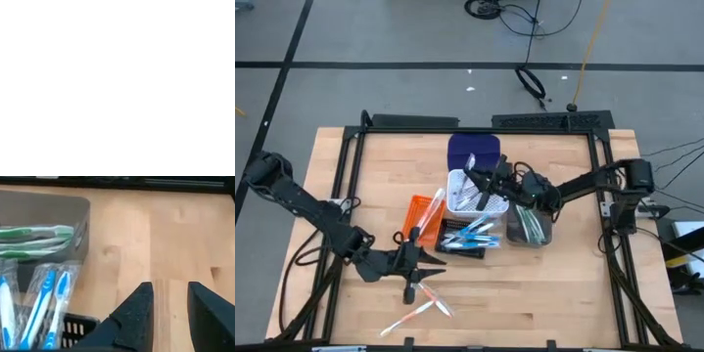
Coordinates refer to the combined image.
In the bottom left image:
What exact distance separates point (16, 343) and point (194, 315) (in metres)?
0.23

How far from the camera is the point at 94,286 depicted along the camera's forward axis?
39.9cm

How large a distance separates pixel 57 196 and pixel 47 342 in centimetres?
23.7

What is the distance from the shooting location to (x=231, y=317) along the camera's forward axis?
0.07 m

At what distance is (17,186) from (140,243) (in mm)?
335

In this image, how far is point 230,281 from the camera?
15.69 inches

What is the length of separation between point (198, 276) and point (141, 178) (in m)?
0.29

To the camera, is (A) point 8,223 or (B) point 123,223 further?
(B) point 123,223

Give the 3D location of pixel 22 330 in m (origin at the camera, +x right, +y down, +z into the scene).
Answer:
(-0.093, 0.065, 0.286)

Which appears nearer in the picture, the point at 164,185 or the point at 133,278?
the point at 133,278

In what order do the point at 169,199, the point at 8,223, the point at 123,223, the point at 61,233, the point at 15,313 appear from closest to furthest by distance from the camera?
the point at 15,313 → the point at 61,233 → the point at 8,223 → the point at 123,223 → the point at 169,199

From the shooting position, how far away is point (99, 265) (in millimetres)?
431

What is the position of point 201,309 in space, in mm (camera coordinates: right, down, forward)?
(26, 14, 85)

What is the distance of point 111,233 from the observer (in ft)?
1.62

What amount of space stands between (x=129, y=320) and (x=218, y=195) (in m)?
0.59

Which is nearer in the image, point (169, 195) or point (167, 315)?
point (167, 315)

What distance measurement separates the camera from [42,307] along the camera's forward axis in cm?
29.5

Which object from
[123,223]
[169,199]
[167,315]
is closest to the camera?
[167,315]

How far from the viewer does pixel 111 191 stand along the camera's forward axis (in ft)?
2.00

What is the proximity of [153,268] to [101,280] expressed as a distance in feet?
0.27

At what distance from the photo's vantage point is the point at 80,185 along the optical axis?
61.6 centimetres

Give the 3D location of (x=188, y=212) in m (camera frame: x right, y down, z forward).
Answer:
(0.144, -0.103, 0.540)

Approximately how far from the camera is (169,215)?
1.757 feet
